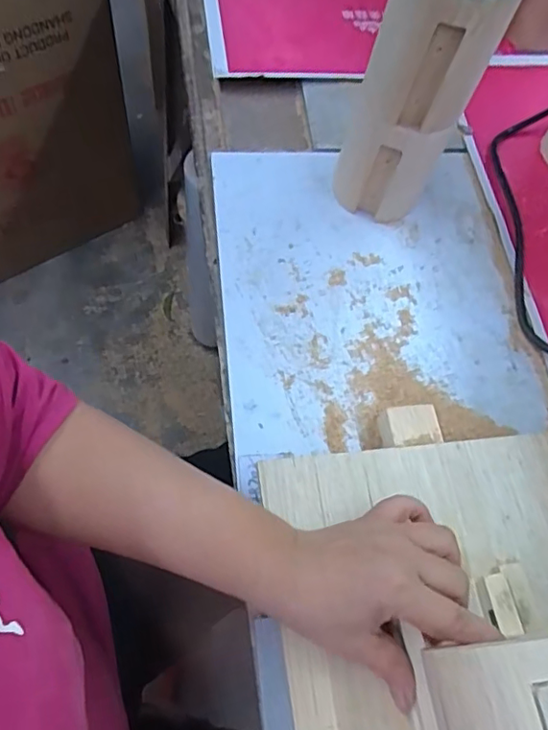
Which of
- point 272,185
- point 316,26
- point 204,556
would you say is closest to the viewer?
point 204,556

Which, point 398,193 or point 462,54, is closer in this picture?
point 462,54

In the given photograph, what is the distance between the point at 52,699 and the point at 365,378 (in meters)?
0.311

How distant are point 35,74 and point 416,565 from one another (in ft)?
3.130

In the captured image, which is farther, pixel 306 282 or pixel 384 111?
pixel 306 282

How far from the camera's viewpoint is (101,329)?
1.205 m

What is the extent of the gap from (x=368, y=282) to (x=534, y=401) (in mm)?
162

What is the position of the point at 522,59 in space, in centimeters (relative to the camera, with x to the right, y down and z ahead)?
(27.5, -33.9, 66.2)

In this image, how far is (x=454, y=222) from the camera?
543 mm

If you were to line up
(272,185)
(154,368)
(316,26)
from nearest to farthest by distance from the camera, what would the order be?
1. (272,185)
2. (316,26)
3. (154,368)

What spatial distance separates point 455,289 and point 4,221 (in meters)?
0.929

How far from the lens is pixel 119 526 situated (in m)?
0.297

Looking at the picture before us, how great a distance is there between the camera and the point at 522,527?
380mm

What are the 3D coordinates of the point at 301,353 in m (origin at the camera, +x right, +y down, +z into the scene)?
(0.021, -0.009, 0.452)

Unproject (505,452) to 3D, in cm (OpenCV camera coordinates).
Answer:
(15.9, 6.1, 40.4)

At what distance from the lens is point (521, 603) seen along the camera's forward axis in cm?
35.1

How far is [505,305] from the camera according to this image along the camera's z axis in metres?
0.502

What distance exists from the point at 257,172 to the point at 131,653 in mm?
438

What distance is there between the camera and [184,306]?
125.2 centimetres

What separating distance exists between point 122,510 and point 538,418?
0.326 metres

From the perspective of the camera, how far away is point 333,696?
0.319m

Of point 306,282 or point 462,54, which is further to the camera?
point 306,282

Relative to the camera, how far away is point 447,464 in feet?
1.295
